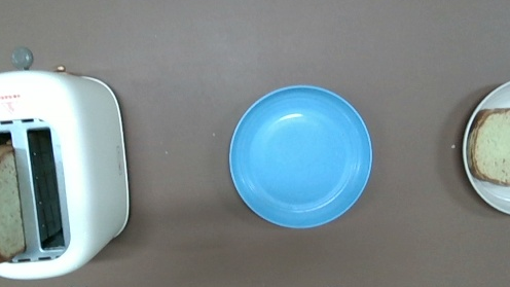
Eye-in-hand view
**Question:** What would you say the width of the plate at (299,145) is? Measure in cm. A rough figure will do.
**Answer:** 20 cm.

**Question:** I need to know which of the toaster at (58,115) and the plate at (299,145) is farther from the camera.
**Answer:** The plate.

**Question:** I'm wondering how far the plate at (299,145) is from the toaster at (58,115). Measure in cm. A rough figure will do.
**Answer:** 32 cm.

